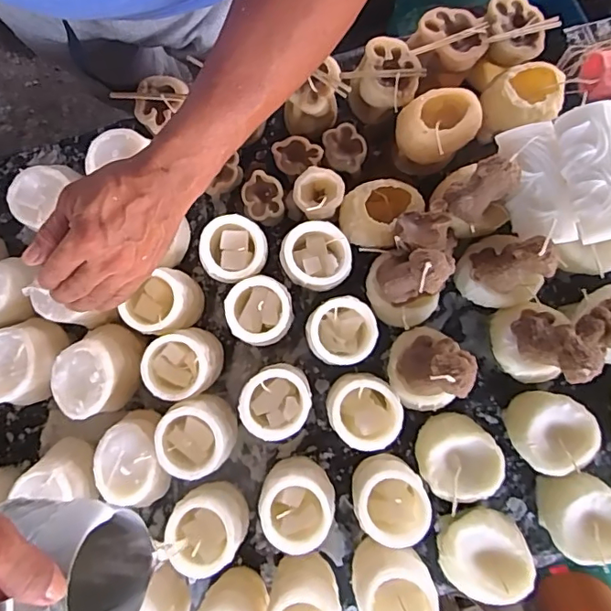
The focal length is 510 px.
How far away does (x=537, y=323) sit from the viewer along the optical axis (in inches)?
18.64

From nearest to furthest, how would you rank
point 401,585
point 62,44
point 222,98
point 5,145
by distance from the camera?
1. point 222,98
2. point 401,585
3. point 62,44
4. point 5,145

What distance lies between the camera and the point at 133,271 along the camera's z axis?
0.393 meters

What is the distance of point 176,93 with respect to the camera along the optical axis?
49.2 cm

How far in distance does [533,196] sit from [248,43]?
0.284m

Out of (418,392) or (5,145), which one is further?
(5,145)

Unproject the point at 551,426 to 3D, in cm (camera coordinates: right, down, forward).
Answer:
(22.4, 10.8, 50.5)

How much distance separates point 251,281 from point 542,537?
0.387m

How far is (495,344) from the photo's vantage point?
0.510 meters

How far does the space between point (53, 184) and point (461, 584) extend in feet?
1.732

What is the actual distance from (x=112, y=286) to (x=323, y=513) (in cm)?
26.4

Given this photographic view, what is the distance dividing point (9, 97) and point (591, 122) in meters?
1.374

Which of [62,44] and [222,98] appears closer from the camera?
[222,98]

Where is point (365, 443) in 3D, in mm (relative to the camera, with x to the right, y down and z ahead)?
(49, 116, 458)

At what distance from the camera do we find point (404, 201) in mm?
501

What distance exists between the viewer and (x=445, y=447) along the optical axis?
49.9 cm

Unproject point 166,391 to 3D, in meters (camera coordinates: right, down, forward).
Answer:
(-0.129, 0.076, 0.465)

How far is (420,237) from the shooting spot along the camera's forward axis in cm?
46.1

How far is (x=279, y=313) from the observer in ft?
1.572

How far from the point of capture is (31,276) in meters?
0.491

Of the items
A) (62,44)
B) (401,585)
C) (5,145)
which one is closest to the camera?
(401,585)

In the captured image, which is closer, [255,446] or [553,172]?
[553,172]

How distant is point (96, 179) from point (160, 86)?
191mm
